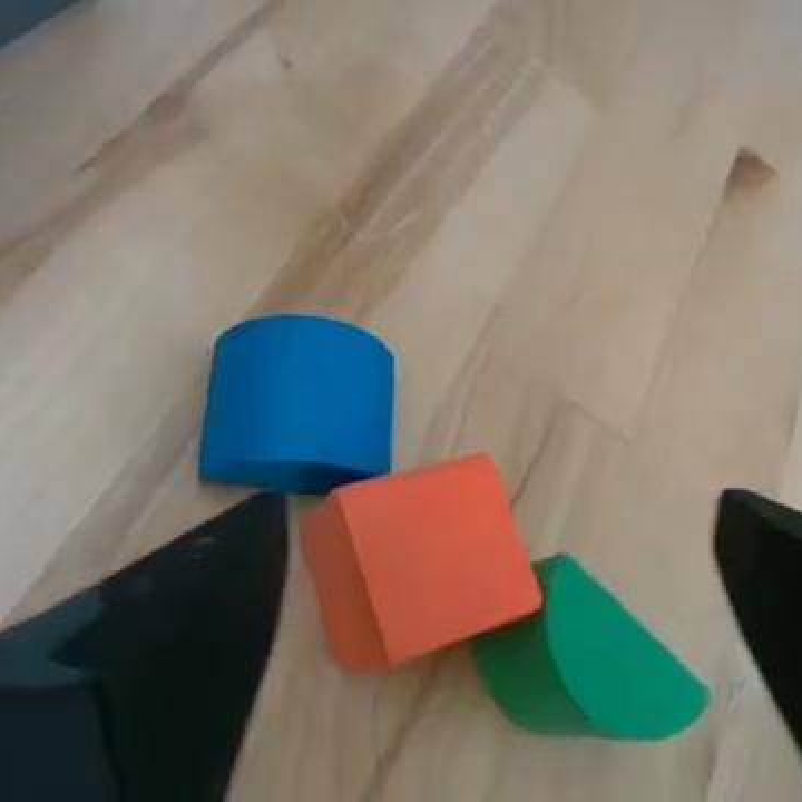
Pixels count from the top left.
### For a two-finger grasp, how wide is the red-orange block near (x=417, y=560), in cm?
Approx. 3.8 cm.

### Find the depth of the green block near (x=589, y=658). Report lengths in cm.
Approx. 12.3 cm.

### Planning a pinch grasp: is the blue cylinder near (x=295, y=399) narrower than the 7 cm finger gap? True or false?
True.

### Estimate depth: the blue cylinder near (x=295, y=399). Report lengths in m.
Approx. 0.130 m.

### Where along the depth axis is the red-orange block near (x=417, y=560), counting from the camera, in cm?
Approx. 11.7 cm.

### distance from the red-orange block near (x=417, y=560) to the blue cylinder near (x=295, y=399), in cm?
Approx. 3.6 cm.

